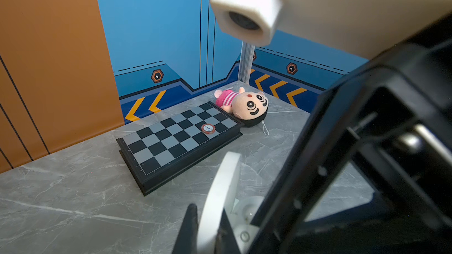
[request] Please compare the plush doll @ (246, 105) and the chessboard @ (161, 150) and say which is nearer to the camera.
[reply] The chessboard
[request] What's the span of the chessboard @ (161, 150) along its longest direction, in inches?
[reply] Roughly 12.4 inches
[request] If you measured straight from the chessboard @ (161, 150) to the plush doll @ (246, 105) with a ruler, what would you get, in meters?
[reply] Roughly 0.276 meters
